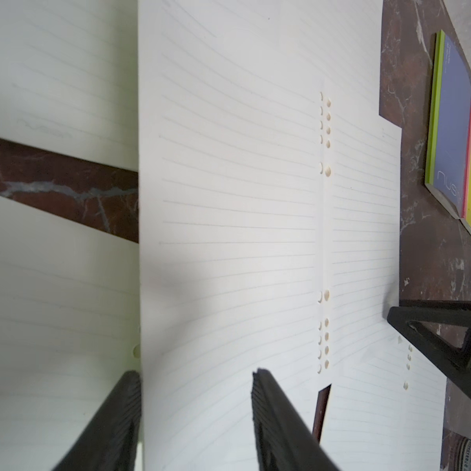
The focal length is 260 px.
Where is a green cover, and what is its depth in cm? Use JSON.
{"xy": [440, 33], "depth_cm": 36.0}
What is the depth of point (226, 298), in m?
0.135
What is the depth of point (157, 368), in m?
0.116
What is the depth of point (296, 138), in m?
0.166
